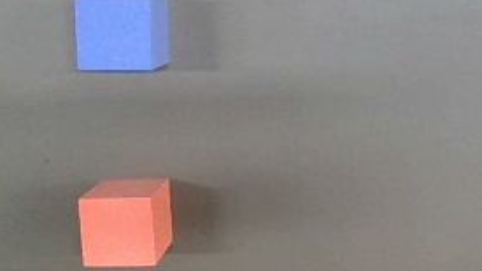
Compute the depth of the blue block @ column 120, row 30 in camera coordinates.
53.7 cm

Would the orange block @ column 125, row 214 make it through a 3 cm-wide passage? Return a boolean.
false

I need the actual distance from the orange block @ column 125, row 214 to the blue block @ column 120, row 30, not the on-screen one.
15.3 cm

